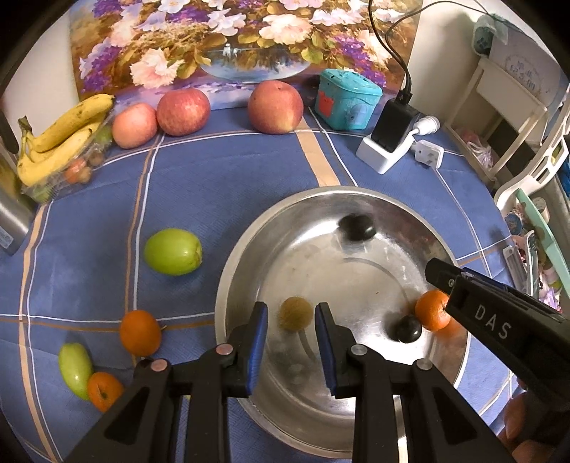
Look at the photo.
Point (404, 236) sits 20.5 centimetres from the camera.
A string stretched from point (354, 272) to point (404, 236) would measure 7.1 centimetres.
Point (412, 112) lies at a distance from point (351, 164) of about 10.7 centimetres.
